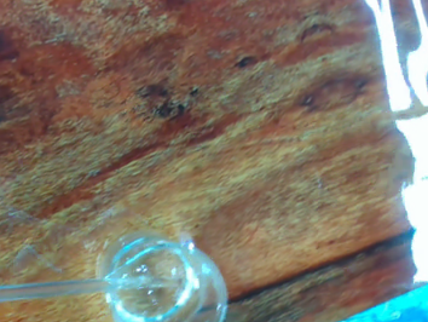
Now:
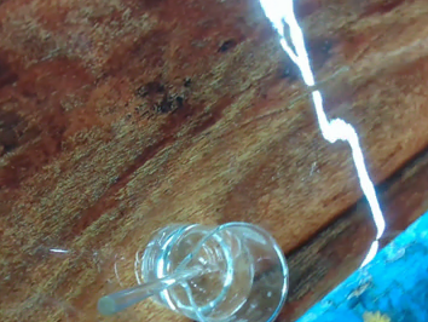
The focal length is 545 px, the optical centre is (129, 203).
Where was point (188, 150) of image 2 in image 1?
[178, 160]
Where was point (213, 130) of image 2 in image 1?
[211, 144]
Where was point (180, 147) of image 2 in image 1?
[171, 154]
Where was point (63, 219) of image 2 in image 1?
[34, 200]
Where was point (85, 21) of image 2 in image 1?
[98, 11]
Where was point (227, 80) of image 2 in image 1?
[238, 97]
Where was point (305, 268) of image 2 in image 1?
[279, 306]
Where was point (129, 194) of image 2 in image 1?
[107, 190]
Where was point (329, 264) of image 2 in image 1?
[308, 308]
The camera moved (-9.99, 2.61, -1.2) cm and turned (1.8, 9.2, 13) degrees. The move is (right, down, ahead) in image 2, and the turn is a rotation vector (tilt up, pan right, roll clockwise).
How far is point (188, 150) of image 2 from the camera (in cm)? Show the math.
Match in image 1: (178, 160)
Lens distortion: small
With the camera's turn undone = (178, 160) rotated by (-1.8, -9.2, -13) degrees = (82, 177)
Disparity in x = 82 − 188 = -106 px
Pixels from centre = 82 − 129 = -47 px
Depth = (focal length × move right − pixels from centre × move ahead) / disparity = (545 × (-9.99) − (-47) × (-1.2)) / (-106) = (-5444.55 − 56.4) / (-106) = -5500.95 / (-106) = 51.9 cm
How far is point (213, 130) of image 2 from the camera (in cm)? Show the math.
Match in image 1: (211, 144)
Lens distortion: small
With the camera's turn undone = (211, 144) rotated by (-1.8, -9.2, -13) degrees = (110, 155)
Disparity in x = 110 − 213 = -103 px
Pixels from centre = 110 − 129 = -19 px
Depth = (focal length × move right − pixels from centre × move ahead) / disparity = (545 × (-9.99) − (-19) × (-1.2)) / (-103) = (-5444.55 − 22.8) / (-103) = -5467.35 / (-103) = 53.1 cm
